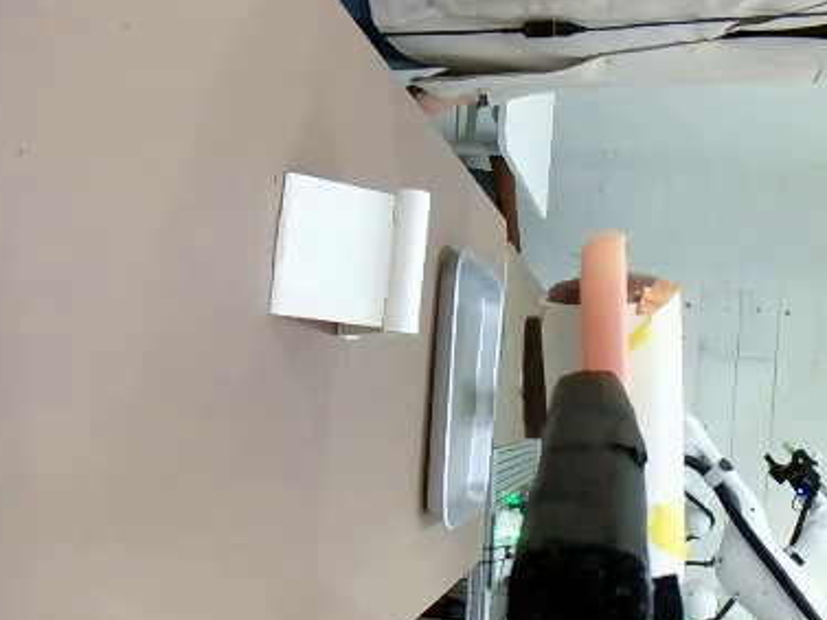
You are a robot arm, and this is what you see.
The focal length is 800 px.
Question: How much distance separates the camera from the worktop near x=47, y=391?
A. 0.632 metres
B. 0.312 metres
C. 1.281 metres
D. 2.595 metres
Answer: B

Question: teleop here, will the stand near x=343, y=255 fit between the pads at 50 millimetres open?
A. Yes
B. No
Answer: B

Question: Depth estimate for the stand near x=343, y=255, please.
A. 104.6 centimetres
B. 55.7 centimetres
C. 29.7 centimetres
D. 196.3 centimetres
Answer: B

